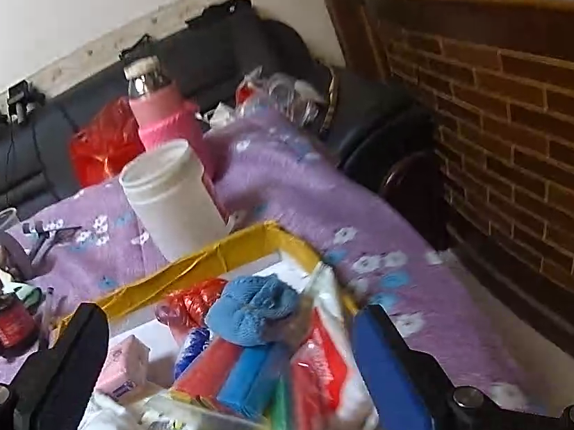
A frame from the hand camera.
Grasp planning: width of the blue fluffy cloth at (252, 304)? 4.2 centimetres
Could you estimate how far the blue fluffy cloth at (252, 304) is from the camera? 26.5 centimetres
